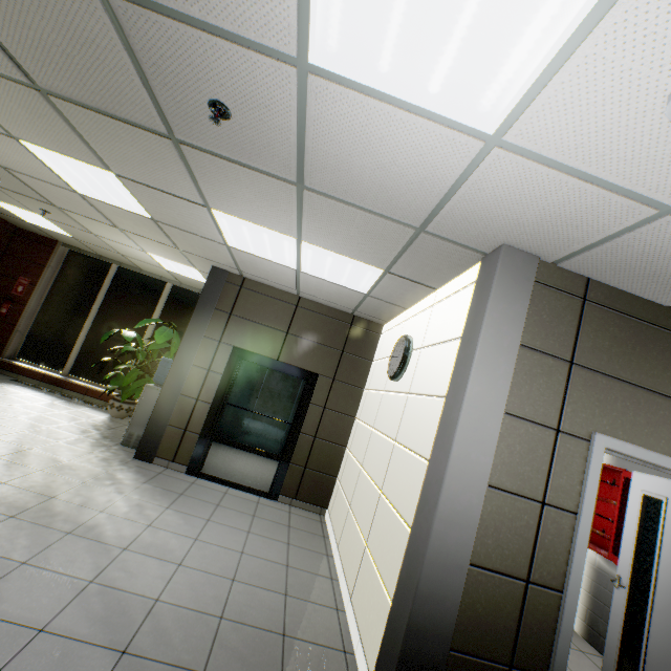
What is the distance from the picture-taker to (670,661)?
2.68m

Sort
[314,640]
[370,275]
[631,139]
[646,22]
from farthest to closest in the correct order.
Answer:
[370,275] → [314,640] → [631,139] → [646,22]

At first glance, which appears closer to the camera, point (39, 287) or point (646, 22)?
point (646, 22)

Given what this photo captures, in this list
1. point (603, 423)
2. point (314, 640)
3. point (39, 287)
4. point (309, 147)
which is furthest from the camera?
point (39, 287)

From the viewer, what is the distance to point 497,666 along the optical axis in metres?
2.09

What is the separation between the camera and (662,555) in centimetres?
300

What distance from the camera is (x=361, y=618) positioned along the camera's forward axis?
2.79 m

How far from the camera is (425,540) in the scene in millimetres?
2158

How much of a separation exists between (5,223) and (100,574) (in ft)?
29.1

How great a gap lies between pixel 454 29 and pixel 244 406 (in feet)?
25.2

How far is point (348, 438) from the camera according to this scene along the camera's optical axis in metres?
5.60

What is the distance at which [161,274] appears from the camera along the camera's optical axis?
26.2 ft

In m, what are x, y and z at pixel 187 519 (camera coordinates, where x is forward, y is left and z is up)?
(3.86, 1.70, -2.11)

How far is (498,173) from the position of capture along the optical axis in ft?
6.11

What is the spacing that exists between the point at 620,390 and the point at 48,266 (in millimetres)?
10659

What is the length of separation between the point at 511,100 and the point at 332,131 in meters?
0.94

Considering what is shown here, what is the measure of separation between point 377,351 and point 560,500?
3.59m

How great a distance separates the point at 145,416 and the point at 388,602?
15.8 feet

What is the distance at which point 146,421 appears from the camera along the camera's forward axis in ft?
18.4

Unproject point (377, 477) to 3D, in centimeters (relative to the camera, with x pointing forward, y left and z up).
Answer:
(355, -45, -150)

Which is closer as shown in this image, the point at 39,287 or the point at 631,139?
the point at 631,139

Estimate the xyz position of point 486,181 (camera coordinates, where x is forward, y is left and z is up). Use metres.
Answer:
(1.95, -0.88, 0.89)

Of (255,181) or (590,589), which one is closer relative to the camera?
(255,181)
